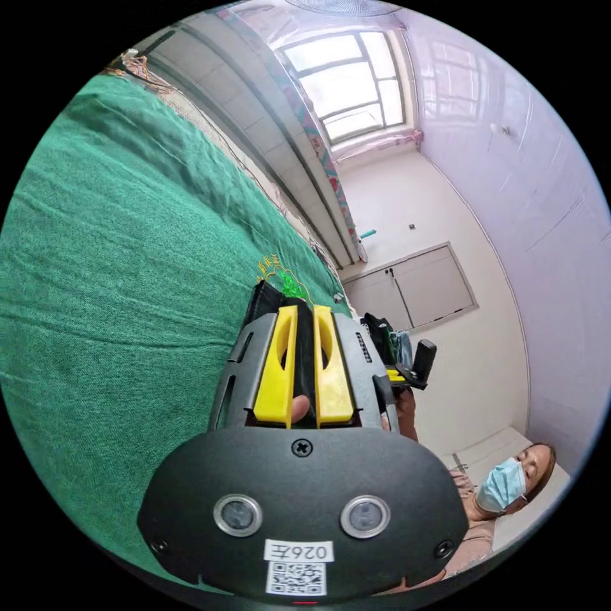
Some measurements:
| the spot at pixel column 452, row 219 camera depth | 226.9 cm |
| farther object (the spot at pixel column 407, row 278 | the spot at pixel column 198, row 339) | the spot at pixel column 407, row 278 |
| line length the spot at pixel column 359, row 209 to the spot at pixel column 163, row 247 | 340.9 cm |
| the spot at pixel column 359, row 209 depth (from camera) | 287.5 cm |
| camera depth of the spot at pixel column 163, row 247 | 15.1 cm |
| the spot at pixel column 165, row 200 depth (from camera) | 16.2 cm |
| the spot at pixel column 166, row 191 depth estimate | 16.6 cm |
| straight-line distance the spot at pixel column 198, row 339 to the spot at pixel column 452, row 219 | 372.3 cm |
